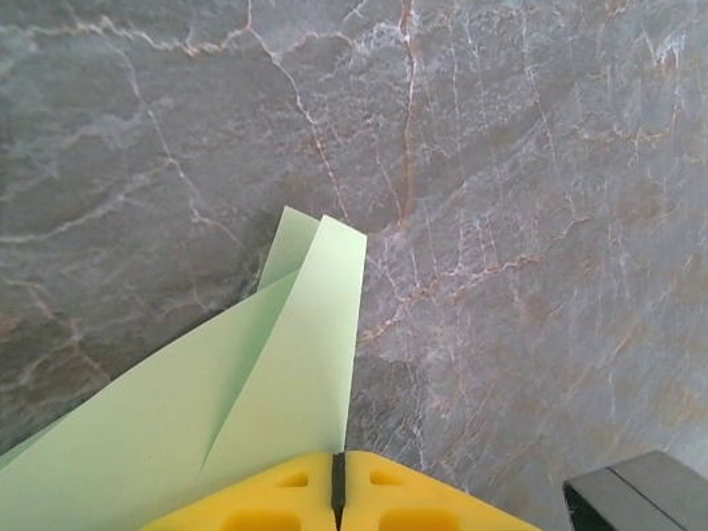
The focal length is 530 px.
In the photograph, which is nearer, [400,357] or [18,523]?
[18,523]

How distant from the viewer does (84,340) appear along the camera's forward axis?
2.45 inches

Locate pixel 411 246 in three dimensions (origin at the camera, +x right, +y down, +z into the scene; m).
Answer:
(0.011, -0.004, 0.102)

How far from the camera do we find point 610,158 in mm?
158

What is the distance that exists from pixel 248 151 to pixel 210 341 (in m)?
0.03

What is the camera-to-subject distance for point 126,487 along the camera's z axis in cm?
6.4

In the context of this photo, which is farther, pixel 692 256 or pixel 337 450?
pixel 692 256

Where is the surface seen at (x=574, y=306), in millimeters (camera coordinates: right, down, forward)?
(64, 12, 156)

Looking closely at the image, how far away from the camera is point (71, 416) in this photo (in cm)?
6.1

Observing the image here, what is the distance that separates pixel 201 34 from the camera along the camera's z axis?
67 millimetres

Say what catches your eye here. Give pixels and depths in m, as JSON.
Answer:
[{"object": "folded paper", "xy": [245, 404], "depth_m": 0.075}, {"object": "worktop", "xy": [552, 162], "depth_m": 0.134}]

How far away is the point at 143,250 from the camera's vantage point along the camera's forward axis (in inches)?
2.59

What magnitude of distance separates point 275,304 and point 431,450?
0.06 meters

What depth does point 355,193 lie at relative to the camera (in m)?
0.09

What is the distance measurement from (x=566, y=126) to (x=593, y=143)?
17 millimetres

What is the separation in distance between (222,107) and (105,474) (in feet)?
0.16

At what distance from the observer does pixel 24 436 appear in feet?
0.19

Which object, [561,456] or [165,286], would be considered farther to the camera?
[561,456]
